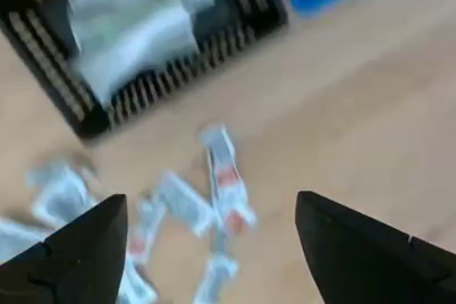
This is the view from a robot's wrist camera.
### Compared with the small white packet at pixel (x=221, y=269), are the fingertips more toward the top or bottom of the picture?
The fingertips are closer to the top edge than the small white packet at pixel (x=221, y=269).

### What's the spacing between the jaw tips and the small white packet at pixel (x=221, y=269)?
Looks like 258 mm.

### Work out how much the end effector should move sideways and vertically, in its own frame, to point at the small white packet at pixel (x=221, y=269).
Go 33 mm to the right and 176 mm down.

